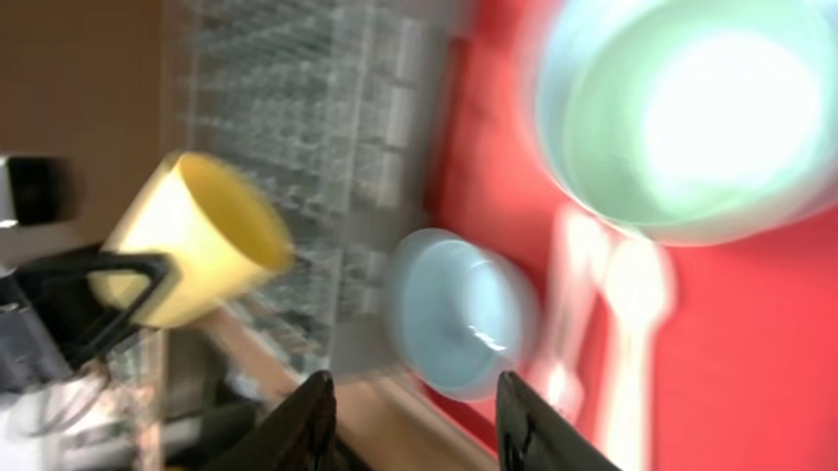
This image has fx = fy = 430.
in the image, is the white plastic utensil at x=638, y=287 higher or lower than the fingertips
higher
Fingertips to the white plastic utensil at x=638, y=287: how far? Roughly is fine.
8 in
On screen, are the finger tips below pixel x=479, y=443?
no
